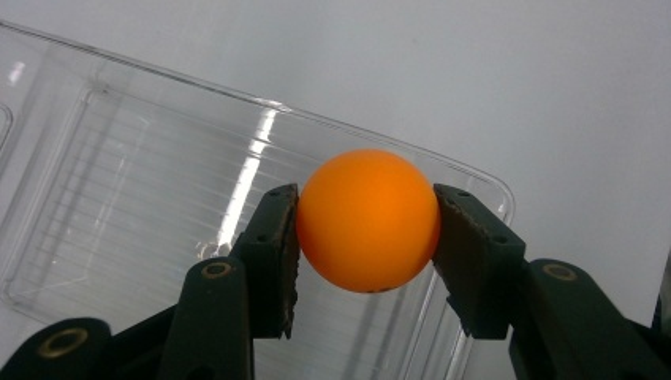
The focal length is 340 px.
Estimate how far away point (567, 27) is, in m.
0.213
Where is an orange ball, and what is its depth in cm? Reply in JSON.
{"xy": [369, 212], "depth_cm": 7.0}
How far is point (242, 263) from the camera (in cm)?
6.9
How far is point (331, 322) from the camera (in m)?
0.203
